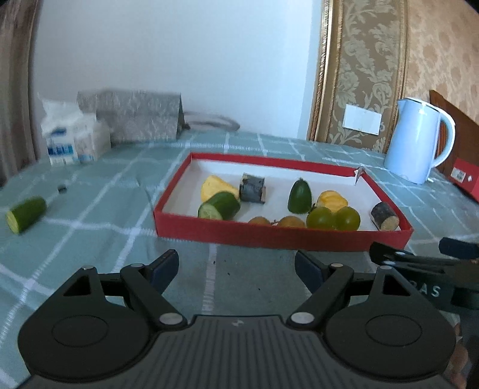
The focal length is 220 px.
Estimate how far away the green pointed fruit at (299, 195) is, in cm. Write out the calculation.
True size ≈ 3.1 cm
Edge pixels: (289, 194), (312, 197)
Size in pixels = √((312 - 289)² + (197 - 194)²) = 23 px
Distance from the camera = focal length · true size / size in pixels = 220 · 3.1 / 23 = 29.7 cm
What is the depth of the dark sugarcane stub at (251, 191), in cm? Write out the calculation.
True size ≈ 3.5 cm
Edge pixels: (250, 202), (254, 175)
Size in pixels = √((254 - 250)² + (202 - 175)²) = 27 px
Distance from the camera = focal length · true size / size in pixels = 220 · 3.5 / 27 = 28.5 cm
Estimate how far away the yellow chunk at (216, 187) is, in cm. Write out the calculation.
True size ≈ 4.2 cm
Edge pixels: (200, 189), (233, 186)
Size in pixels = √((233 - 200)² + (189 - 186)²) = 33 px
Distance from the camera = focal length · true size / size in pixels = 220 · 4.2 / 33 = 28.0 cm
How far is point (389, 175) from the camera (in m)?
0.497
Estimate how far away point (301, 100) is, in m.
0.768
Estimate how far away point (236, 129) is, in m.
0.663
